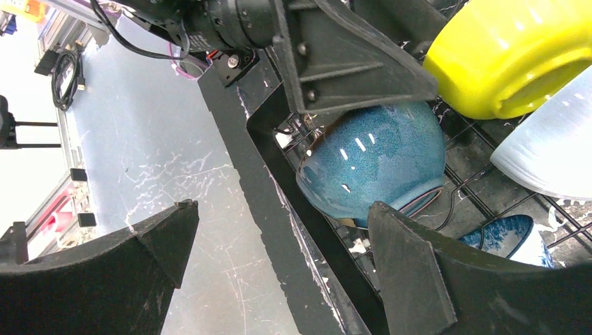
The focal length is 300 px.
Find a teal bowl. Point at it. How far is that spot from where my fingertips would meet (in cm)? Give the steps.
Where the fingertips would meet: pixel (280, 206), depth: about 14.9 cm
Teal bowl: pixel (375, 160), depth: about 19.4 cm
Ahead = object depth - fingertip depth = 19.4 - 14.9 = 4.5 cm
Right of the fingertips: about 5.8 cm
Down from the fingertips: about -2.4 cm
Total distance = sqrt(ahead^2 + right^2 + down^2) = sqrt(4.5^2 + 5.8^2 + (-2.4)^2) = 7.7 cm
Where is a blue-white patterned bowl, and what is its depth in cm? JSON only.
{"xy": [529, 251], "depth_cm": 16.4}
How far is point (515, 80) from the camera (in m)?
0.18
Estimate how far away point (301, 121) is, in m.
0.37
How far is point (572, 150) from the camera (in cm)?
15.1
